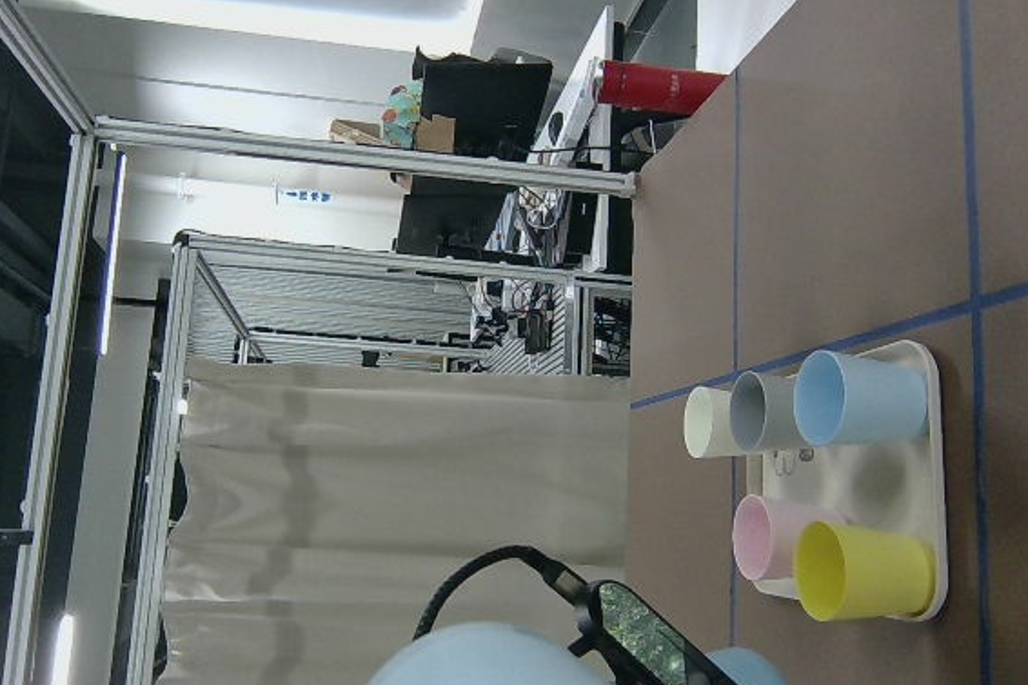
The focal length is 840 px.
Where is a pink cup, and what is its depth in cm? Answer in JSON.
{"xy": [769, 522], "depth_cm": 75.5}
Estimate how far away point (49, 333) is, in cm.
128.3
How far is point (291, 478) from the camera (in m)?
1.91
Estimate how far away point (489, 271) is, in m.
2.09
